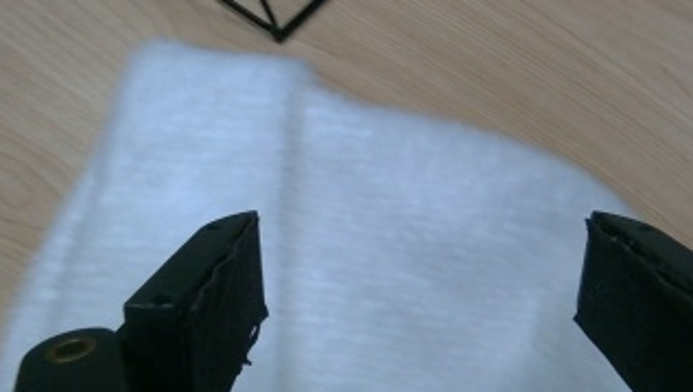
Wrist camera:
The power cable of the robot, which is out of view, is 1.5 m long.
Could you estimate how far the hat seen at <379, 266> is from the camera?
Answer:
0.191 metres
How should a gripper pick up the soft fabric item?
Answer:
Pinch a fold and lift gently
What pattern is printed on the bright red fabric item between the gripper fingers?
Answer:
It isn't red; it's plain whitish
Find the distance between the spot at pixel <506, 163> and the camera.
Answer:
0.210 metres
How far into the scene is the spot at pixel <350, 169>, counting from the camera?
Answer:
0.207 metres
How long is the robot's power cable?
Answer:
1.5 m
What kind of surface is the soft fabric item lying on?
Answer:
A light wood-grain surface
